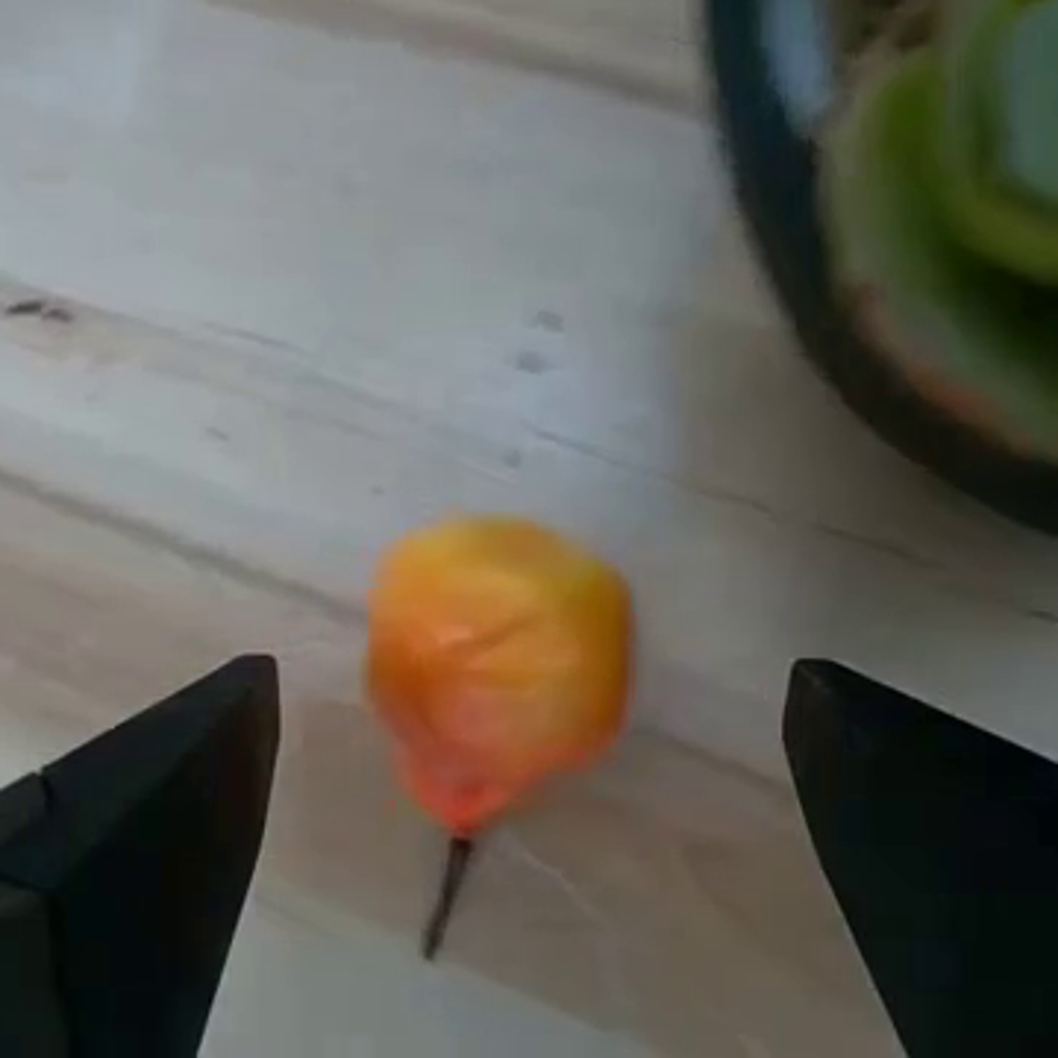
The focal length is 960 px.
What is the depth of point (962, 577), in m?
0.115
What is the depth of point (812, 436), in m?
0.120
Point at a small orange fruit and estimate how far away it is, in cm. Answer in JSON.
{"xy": [501, 668], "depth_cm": 9.6}
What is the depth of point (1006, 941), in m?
0.071
